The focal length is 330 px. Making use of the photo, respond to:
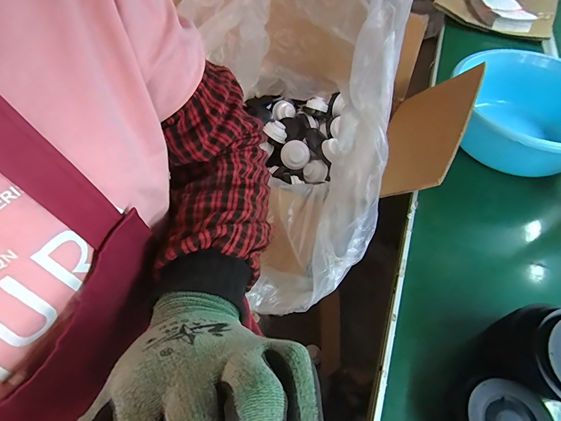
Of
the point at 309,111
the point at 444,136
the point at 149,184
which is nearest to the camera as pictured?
the point at 149,184

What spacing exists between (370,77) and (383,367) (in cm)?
50.3

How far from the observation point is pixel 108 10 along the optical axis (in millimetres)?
192

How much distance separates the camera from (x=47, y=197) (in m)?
0.180

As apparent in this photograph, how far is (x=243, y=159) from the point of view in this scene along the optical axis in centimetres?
33.6

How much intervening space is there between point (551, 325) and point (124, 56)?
545 mm

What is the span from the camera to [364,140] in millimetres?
624

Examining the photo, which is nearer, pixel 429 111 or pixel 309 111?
pixel 429 111

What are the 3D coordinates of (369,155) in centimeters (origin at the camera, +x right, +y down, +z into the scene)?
(16.6, -10.3, 60.7)

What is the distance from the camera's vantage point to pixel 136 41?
213 mm

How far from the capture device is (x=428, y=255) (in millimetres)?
689

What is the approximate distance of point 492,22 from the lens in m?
0.998

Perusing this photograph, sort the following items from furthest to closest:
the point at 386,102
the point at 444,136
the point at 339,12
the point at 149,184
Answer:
the point at 444,136, the point at 339,12, the point at 386,102, the point at 149,184

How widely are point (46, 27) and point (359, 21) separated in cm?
62.2

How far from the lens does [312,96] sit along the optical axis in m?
0.929

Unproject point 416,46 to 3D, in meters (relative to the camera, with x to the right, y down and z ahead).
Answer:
(0.321, -0.387, 0.770)

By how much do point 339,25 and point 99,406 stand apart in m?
0.736

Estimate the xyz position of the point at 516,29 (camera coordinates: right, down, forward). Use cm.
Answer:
(67.2, -51.4, 92.9)

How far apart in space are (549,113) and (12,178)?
3.210ft

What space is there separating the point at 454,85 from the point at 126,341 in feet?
2.654

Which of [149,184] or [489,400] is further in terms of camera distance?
[489,400]

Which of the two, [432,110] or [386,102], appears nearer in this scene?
[386,102]

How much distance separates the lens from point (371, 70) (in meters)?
0.592
